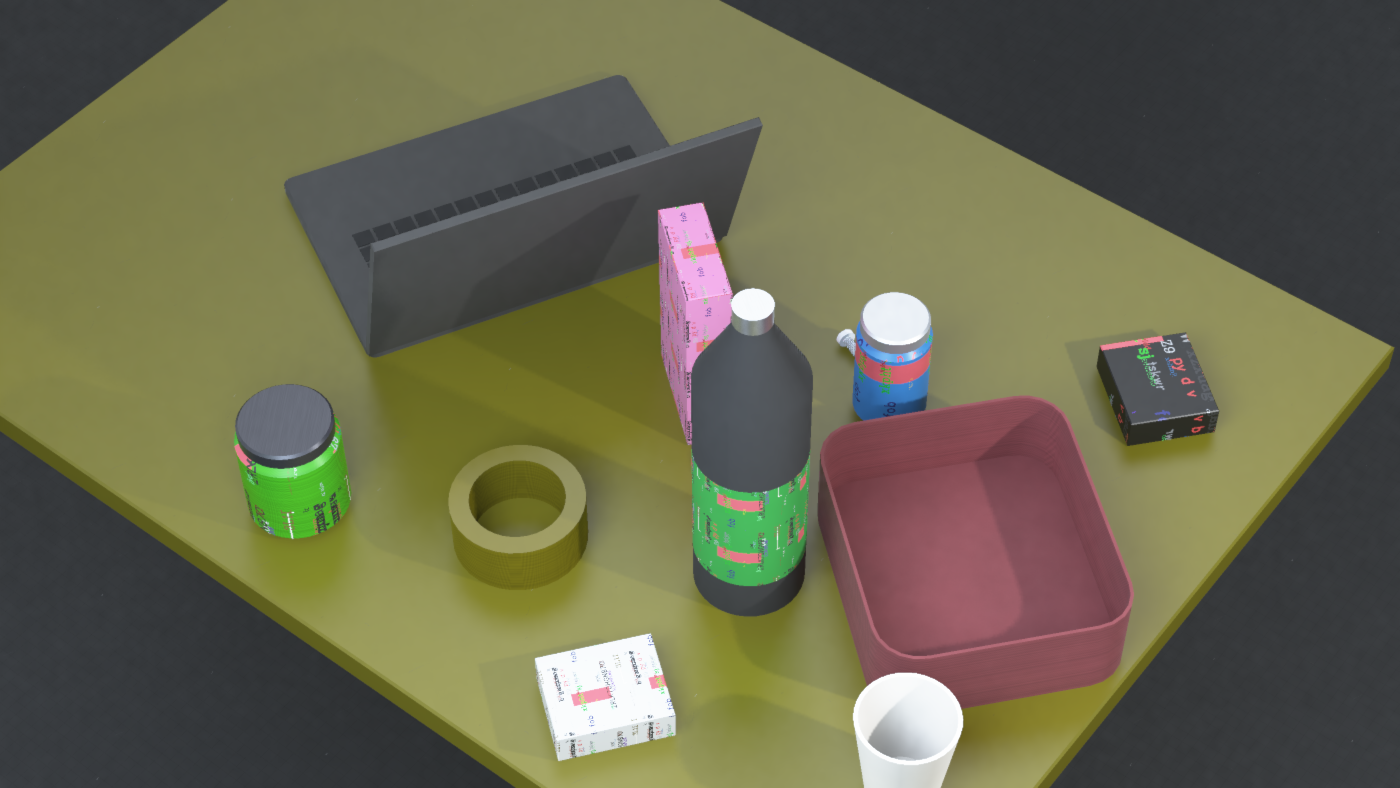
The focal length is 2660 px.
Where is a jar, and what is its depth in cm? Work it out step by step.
Position in the image: (292, 461)
Edges: (278, 385), (305, 536)
Size in pixels = sqrt((305 - 278)^2 + (536 - 385)^2) = 153 px
Physical size ≈ 12.3 cm
Distance = focal length * physical size / size in pixels = 2660 * 12.3 / 153 = 213.8 cm
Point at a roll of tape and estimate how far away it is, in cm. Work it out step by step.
Position in the image: (513, 482)
Edges: (510, 446), (528, 588)
Size in pixels = sqrt((528 - 510)^2 + (588 - 446)^2) = 143 px
Physical size ≈ 11.6 cm
Distance = focal length * physical size / size in pixels = 2660 * 11.6 / 143 = 215.8 cm
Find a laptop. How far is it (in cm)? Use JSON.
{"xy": [516, 231], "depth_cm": 211.6}
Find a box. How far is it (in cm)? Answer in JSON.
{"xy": [689, 297], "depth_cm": 203.8}
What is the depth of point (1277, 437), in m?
2.173
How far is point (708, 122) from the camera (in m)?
2.415
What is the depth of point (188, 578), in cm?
283.3
